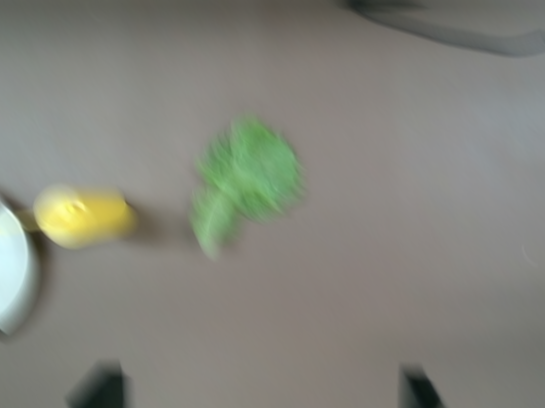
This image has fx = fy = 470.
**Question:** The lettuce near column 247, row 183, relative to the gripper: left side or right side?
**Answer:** left

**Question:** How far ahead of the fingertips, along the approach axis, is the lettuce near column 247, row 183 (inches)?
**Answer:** roughly 16.8 inches

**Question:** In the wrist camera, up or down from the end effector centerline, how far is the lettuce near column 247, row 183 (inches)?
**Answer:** up: 1.8 inches

